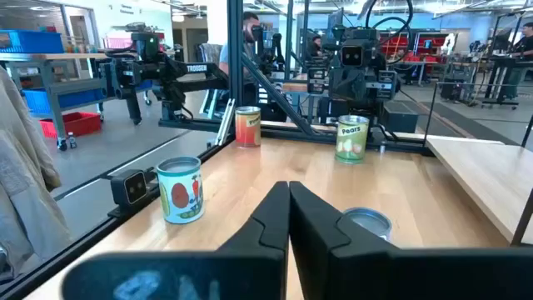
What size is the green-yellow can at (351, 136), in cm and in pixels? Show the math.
Physical size: about 10.8 cm
Opposite edges: (349, 162), (354, 116)
Size in pixels = sqrt((354 - 349)^2 + (162 - 116)^2) = 46 px
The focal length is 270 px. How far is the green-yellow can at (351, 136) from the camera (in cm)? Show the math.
Depth = focal length * physical size / size in pixels = 270 * 10.8 / 46 = 63.4 cm
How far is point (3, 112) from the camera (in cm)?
94.3
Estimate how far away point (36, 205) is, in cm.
99.1
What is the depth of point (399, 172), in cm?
58.1
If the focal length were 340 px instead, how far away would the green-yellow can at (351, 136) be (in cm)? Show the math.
Depth = focal length * physical size / size in pixels = 340 * 10.8 / 46 = 79.8 cm
